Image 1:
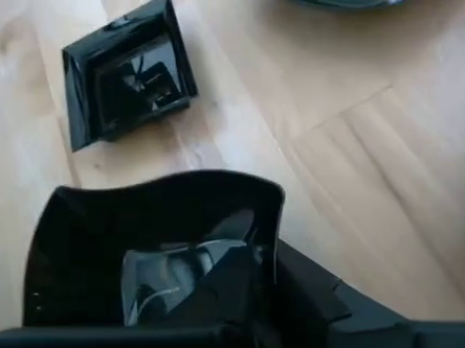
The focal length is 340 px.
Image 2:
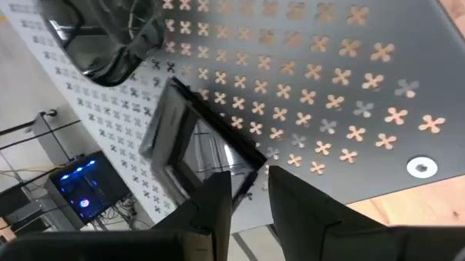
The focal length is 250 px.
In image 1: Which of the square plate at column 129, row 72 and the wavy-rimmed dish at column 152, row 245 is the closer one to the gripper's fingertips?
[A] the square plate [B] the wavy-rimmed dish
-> B
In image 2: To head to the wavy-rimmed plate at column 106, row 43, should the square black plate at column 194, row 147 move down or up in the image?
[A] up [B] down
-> A
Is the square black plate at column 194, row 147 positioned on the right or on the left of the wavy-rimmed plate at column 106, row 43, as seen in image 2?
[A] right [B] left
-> A
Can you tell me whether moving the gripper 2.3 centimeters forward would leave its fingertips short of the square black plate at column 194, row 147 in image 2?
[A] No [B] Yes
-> B
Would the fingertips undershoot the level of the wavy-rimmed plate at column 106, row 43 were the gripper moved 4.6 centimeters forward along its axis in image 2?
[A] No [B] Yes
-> A
